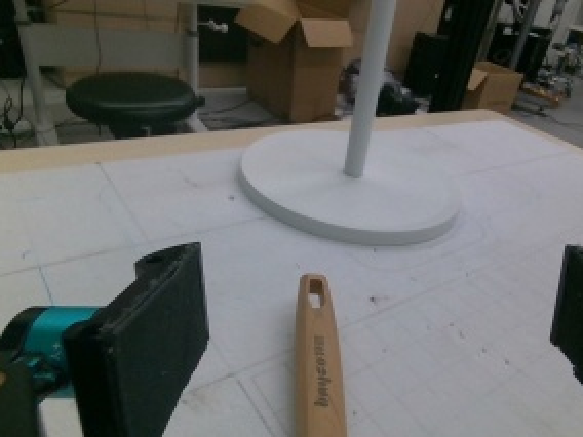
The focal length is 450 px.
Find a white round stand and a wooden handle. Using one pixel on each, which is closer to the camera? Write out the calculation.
White round stand: pixel (393, 208), depth: about 38.3 cm
Wooden handle: pixel (319, 403), depth: about 20.0 cm
Depths: 20.0 < 38.3
Answer: wooden handle
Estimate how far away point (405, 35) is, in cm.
327.4
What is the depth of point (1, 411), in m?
0.05
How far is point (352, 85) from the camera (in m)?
2.70
